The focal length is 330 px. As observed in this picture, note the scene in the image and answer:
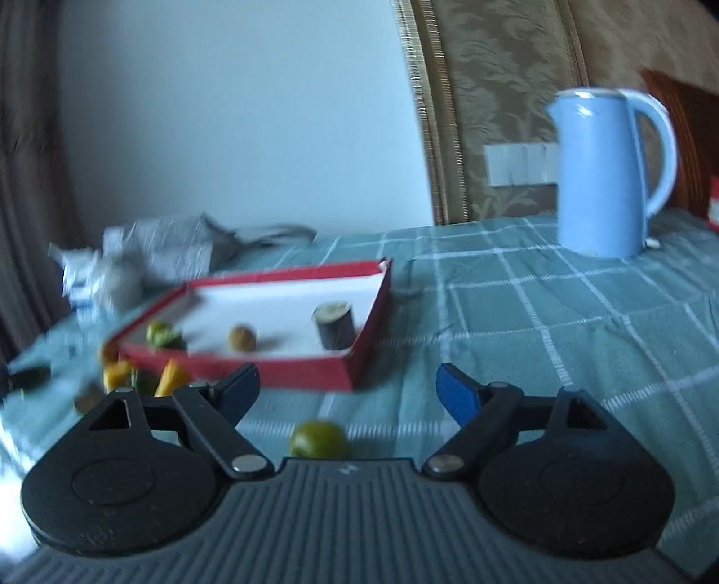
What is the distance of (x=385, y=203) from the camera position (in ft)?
2.558

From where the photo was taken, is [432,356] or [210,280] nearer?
[432,356]

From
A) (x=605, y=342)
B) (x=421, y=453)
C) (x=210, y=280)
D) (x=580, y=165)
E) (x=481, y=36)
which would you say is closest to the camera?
(x=421, y=453)

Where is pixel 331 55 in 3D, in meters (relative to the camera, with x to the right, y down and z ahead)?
(-0.036, -0.545, 0.655)

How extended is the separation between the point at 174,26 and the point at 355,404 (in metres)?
1.074

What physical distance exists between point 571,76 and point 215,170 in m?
0.912

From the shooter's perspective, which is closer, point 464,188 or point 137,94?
point 464,188

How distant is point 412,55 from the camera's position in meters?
0.548

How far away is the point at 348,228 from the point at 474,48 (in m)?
0.525

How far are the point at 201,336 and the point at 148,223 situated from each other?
0.351m

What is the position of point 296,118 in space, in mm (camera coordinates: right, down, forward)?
(-122, -405, 734)

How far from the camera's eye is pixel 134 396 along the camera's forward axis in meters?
0.076

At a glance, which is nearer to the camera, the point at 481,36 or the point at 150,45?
the point at 481,36

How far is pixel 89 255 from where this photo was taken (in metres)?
0.483

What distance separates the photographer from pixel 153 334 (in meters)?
0.333

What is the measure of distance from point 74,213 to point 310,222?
95.6cm

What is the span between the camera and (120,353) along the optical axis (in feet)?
0.981

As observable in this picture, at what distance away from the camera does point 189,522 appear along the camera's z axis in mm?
38

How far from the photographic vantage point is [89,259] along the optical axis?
0.483 meters

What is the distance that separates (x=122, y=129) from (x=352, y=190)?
2.568 ft

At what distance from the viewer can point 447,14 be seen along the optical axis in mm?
502

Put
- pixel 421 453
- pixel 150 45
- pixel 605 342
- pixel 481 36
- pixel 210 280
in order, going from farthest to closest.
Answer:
pixel 150 45 → pixel 481 36 → pixel 210 280 → pixel 605 342 → pixel 421 453

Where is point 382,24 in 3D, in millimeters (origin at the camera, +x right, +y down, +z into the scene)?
(82, -608, 602)
